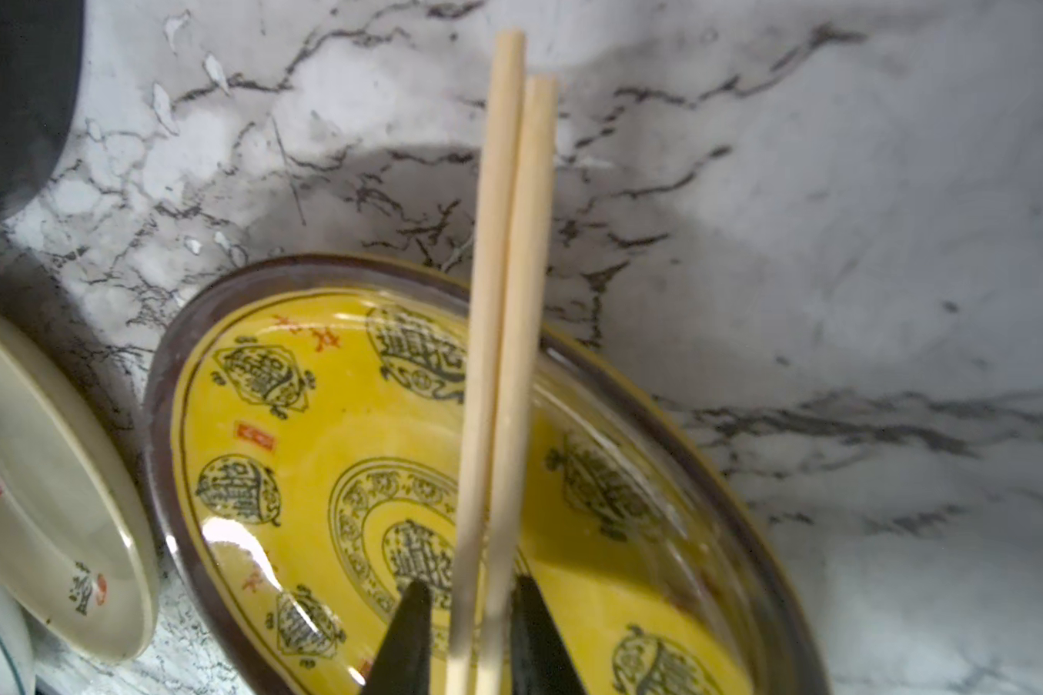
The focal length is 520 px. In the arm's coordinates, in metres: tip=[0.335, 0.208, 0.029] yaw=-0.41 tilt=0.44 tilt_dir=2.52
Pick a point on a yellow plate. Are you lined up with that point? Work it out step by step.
Yellow plate: at (308, 372)
Spot straight below the gripper: (516, 530)
Offset right in the image: about -0.046 m
Offset up in the image: about 0.030 m
Image right, in the arm's axes = (cos(yaw), sin(yaw)) = (cos(-0.41), sin(-0.41)) = (0.917, -0.399)
Image up, in the arm's axes = (-sin(yaw), cos(yaw)) = (0.399, 0.917)
Move = offset right * image right + offset up * image up = -0.046 * (0.917, -0.399) + 0.030 * (0.399, 0.917) = (-0.030, 0.046) m
Target = tip + move = (0.335, 0.208) + (-0.030, 0.046) = (0.305, 0.254) m
Length of the move = sqrt((-0.030)^2 + 0.046^2) = 0.055 m
Lined up (within 0.02 m)? 0.055 >= 0.02, so no
